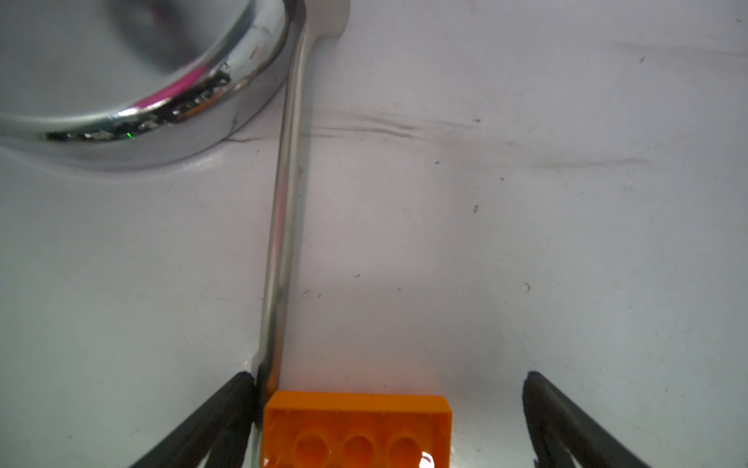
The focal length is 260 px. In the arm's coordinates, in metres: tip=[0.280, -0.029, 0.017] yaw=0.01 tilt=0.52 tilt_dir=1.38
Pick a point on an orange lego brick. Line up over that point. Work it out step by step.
Orange lego brick: at (320, 429)
Spot straight below the gripper: (385, 374)
Error right in the picture: about -0.023 m
Error up in the picture: about -0.009 m
Picture right, in the arm's axes = (cos(yaw), sin(yaw)) = (cos(0.01), sin(0.01)) = (1.000, 0.010)
Picture up, in the arm's axes = (-sin(yaw), cos(yaw)) = (-0.010, 1.000)
Move = error right * picture right + error up * picture up = -0.023 * (1.000, 0.010) + (-0.009) * (-0.010, 1.000) = (-0.023, -0.009) m
Target = tip + move = (0.280, -0.029) + (-0.023, -0.009) = (0.257, -0.038) m
Length of the move = sqrt((-0.023)^2 + (-0.009)^2) = 0.025 m
Lined up before the move (within 0.02 m)? 0.025 >= 0.02, so no
